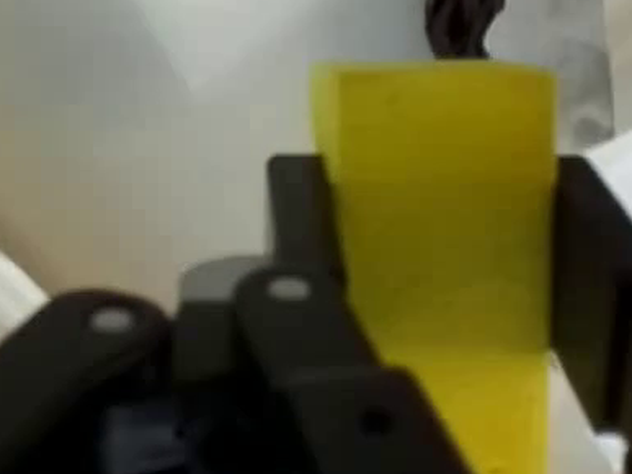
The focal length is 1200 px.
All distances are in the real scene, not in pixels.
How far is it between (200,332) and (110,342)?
0.015 meters

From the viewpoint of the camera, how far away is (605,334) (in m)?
0.143

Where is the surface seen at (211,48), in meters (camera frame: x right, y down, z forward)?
(-0.027, -0.049, 0.306)

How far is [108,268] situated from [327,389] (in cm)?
22.8

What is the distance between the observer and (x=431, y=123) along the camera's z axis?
0.158 m

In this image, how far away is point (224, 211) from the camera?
0.328 meters

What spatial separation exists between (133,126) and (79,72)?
0.021 meters

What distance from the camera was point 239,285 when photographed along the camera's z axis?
130 mm

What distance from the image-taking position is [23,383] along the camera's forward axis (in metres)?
0.109

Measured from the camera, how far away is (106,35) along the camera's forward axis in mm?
294

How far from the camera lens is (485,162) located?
0.160 metres

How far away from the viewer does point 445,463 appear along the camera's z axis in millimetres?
95

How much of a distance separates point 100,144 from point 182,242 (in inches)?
1.51

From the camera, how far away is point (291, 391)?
10.3 centimetres

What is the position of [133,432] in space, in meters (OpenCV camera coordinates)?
(-0.018, 0.019, 0.116)

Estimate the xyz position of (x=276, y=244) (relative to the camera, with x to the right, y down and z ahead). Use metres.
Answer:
(-0.005, 0.001, 0.145)
